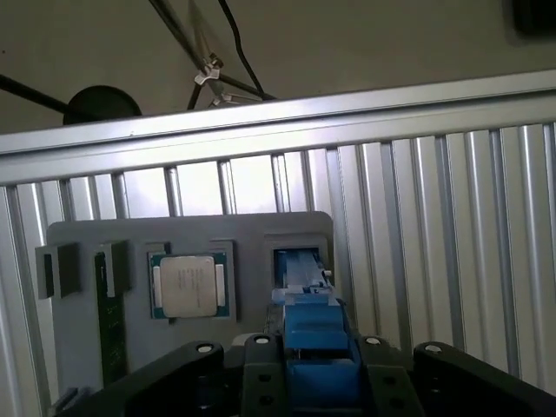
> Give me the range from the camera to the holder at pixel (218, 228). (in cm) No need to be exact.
25
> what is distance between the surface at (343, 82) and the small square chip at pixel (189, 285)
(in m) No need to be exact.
0.98
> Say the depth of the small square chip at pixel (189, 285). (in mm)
237
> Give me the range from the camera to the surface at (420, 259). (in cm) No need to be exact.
26
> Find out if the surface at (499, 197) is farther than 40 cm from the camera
Nope
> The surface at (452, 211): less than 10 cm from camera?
Nope
